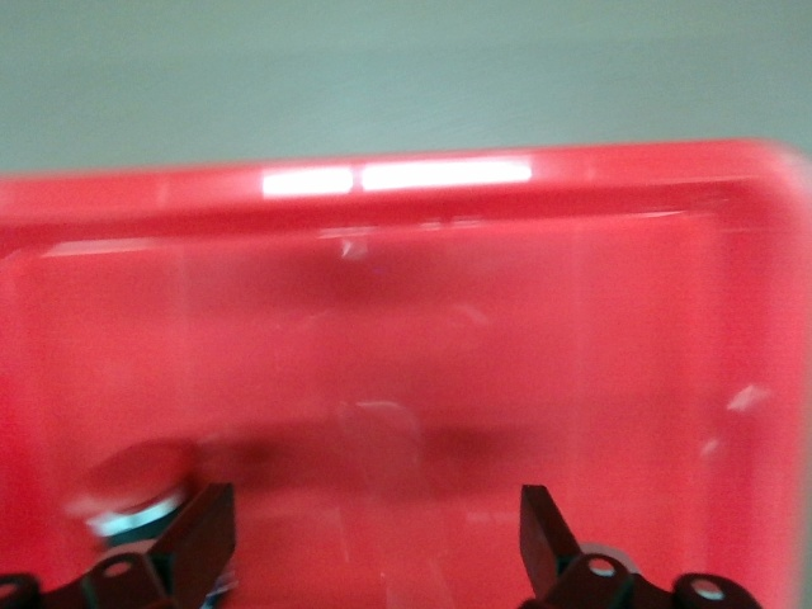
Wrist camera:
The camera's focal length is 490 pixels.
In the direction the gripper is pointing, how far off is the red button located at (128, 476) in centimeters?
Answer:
3.1 centimeters
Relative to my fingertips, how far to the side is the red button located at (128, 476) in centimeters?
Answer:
10.3 centimeters to the left
